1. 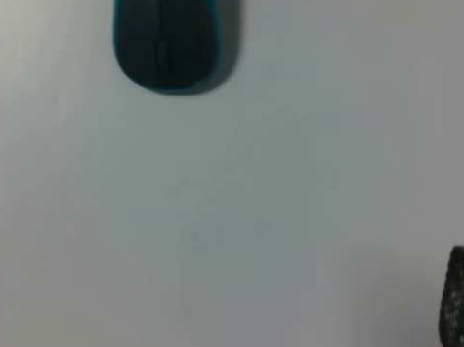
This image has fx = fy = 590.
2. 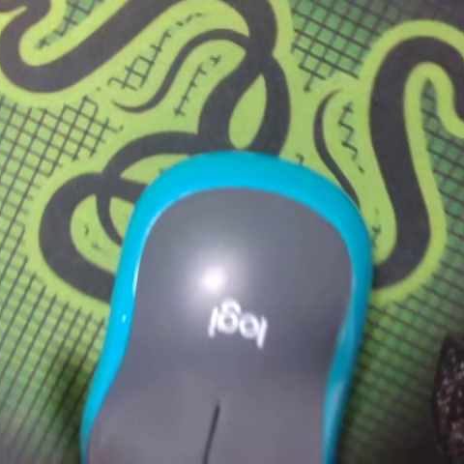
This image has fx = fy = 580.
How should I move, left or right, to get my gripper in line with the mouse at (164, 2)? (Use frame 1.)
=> left
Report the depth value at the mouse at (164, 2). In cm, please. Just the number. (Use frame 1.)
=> 29.3
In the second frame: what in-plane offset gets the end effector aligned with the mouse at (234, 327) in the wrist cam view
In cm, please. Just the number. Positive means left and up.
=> -0.6, +1.1
